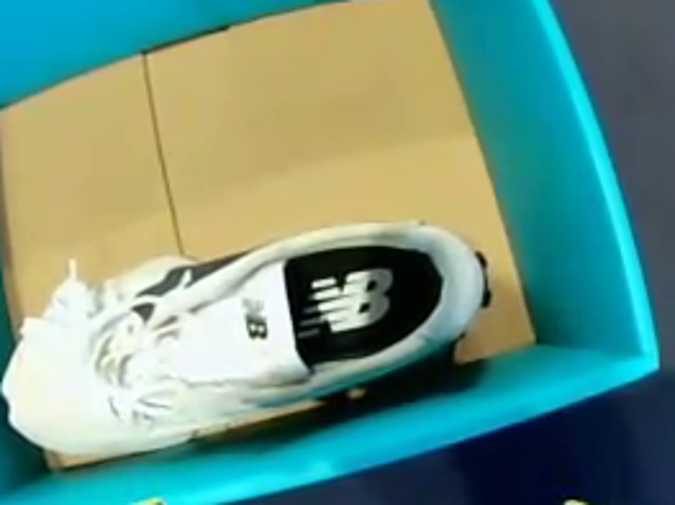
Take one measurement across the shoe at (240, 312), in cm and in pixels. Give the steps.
Physical size ≈ 7.3 cm
Edges: (232, 256), (256, 413)
Size in pixels = √((256 - 232)² + (413 - 256)²) = 159 px
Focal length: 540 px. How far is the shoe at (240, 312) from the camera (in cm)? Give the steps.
Distance from the camera = focal length · physical size / size in pixels = 540 · 7.3 / 159 = 24.8 cm
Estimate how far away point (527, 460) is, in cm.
34.9
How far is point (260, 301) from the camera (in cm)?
23.6
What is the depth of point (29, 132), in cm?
33.0
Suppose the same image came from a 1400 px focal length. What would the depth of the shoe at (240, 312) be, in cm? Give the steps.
Distance from the camera = focal length · physical size / size in pixels = 1400 · 7.3 / 159 = 64.3 cm
